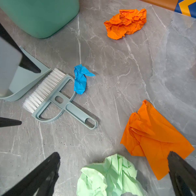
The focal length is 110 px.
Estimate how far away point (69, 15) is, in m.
0.32
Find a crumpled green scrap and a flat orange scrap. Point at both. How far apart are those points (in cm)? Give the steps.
Crumpled green scrap: at (113, 174), depth ≈ 16.9 cm
Flat orange scrap: at (152, 137), depth ≈ 18.5 cm
Offset in the image plane ≈ 8.1 cm
Depth offset = 18.5 - 16.9 = 1.6 cm
Total distance = √(offset in the image plane² + depth offset²) = √(8.1² + 1.6²) = 8.3 cm
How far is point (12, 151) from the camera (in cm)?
20.8
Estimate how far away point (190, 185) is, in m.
0.07
